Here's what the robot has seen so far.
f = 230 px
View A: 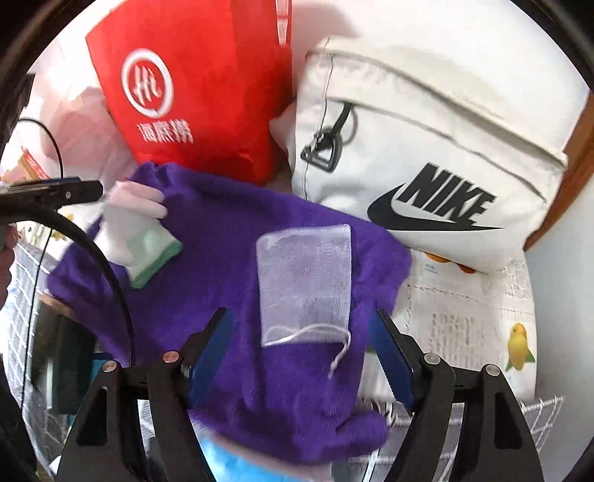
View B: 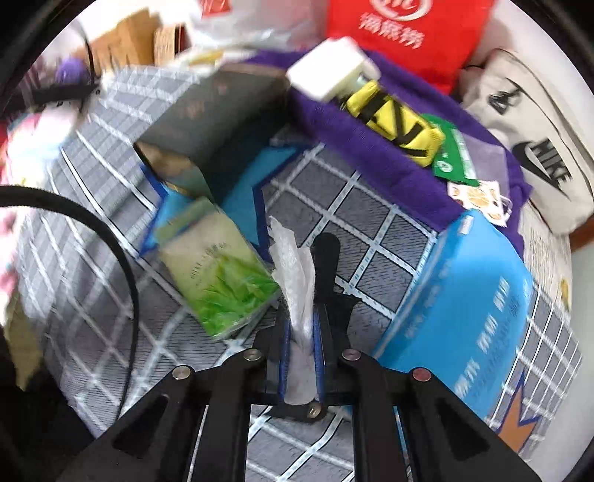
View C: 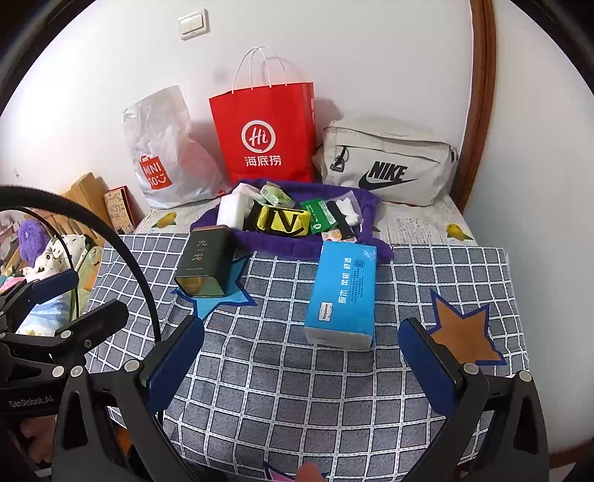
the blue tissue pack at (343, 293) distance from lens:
29.4 cm
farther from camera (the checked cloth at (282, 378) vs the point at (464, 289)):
The point at (464, 289)
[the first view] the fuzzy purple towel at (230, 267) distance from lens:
21.1 cm
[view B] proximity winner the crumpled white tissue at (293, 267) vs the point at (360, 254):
The crumpled white tissue at (293, 267)
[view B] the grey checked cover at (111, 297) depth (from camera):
13.4 cm
